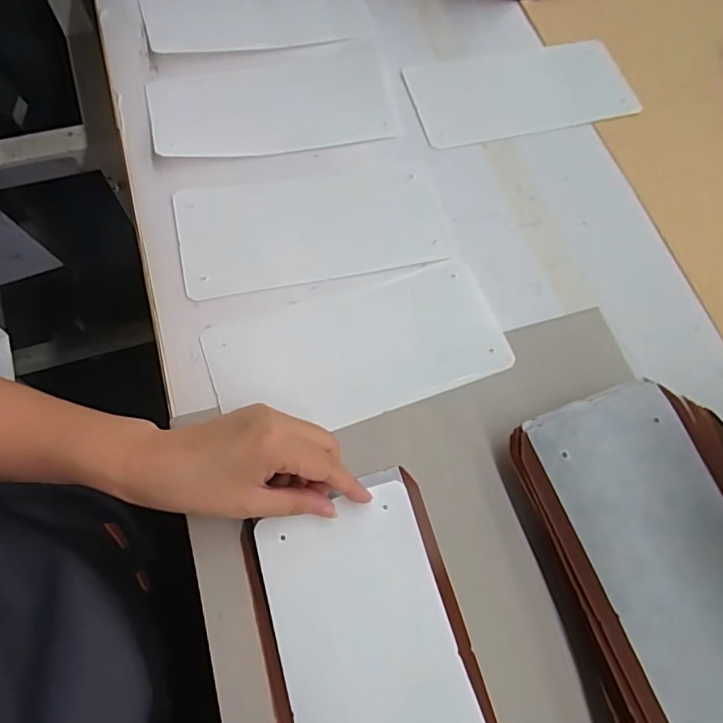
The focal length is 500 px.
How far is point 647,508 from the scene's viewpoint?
33.9 centimetres

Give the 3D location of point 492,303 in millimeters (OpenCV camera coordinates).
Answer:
(113, -50, 434)

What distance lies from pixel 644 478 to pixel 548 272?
0.193 meters

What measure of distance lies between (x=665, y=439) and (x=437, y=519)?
0.181m

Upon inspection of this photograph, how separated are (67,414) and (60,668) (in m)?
0.146

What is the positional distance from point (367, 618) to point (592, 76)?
22.60 inches

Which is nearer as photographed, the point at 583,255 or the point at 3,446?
the point at 3,446

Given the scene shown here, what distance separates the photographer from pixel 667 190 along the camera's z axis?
0.500 m

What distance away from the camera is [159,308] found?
1.324ft

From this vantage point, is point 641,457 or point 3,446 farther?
point 641,457

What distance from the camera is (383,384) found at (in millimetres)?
397

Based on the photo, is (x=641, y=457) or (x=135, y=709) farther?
(x=641, y=457)

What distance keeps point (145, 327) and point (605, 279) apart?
85.1 cm

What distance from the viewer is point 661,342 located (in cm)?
42.5

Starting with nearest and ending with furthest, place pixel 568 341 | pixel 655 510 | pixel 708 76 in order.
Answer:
1. pixel 655 510
2. pixel 568 341
3. pixel 708 76

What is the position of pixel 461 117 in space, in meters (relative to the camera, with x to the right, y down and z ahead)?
(0.100, -0.245, 0.506)

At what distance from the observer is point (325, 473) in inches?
12.76

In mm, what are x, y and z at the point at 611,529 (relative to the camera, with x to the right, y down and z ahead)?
(167, 112, 336)

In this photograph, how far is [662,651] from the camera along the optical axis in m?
0.306

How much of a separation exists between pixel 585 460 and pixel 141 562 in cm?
35.3

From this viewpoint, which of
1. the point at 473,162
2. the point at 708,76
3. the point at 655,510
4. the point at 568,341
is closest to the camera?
the point at 655,510

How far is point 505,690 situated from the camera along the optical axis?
35.7 centimetres

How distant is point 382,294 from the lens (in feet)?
1.421
